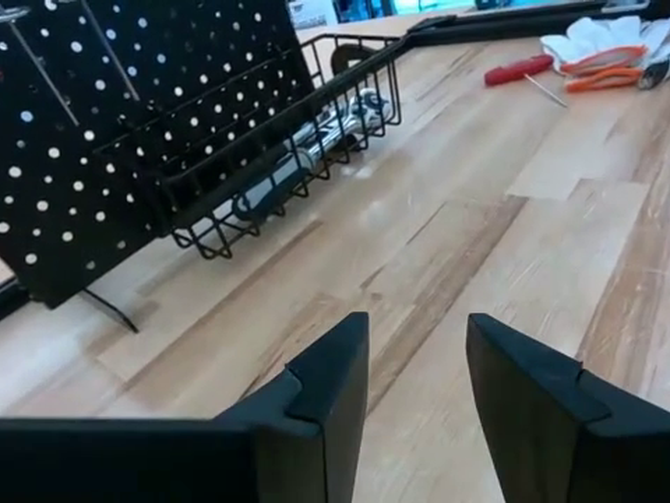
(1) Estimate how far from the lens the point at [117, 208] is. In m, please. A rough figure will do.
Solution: Maybe 0.36 m.
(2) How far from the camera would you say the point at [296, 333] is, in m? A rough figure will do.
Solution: 0.27 m or so.
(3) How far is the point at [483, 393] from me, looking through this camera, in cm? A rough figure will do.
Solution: Roughly 9 cm.
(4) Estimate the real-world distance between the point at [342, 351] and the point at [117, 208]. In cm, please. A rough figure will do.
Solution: It's about 32 cm.
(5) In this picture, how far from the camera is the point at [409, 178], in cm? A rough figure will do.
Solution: 38 cm, roughly.
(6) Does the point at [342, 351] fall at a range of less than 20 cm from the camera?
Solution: yep
